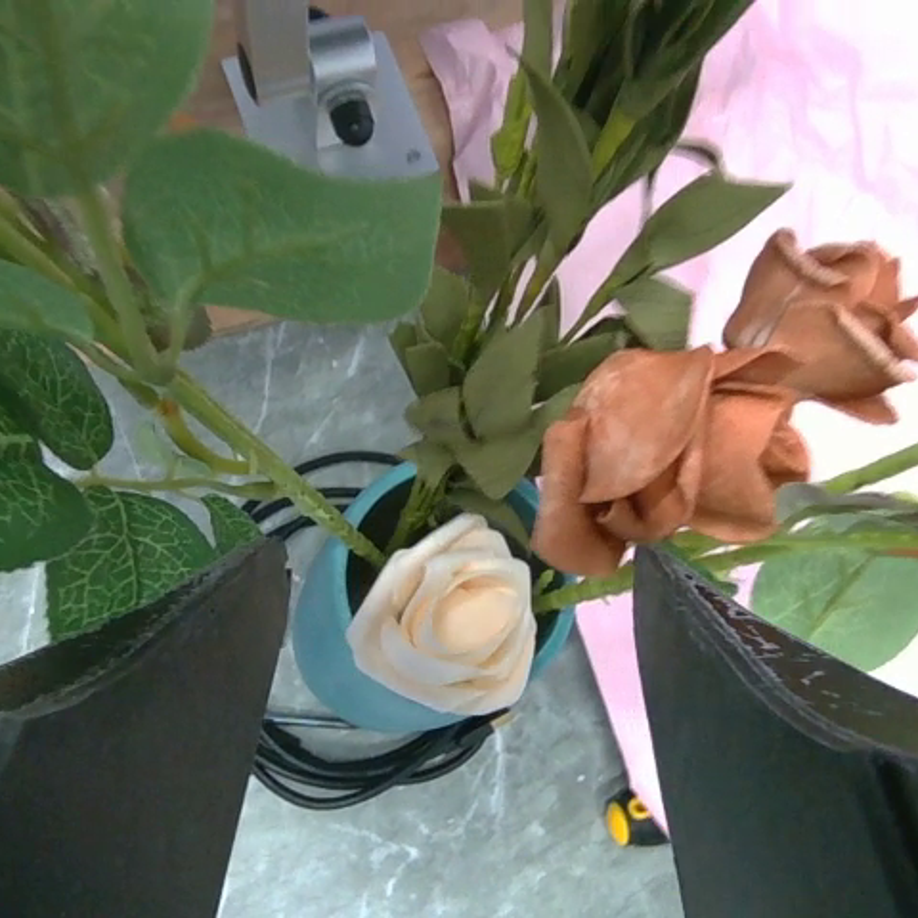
Query: I'd like the distance from the camera to the big peach rose at (676, 448). Give it in cm. No need to be exact.
Result: 13
Query: left/right distance from the fingertips to the big peach rose at (676, 448)
Give it in cm. No need to be exact. Count right as positive.
Result: 4
Query: distance from fingertips to the cream rose at (440, 632) in cm? No need to be exact.
Result: 6
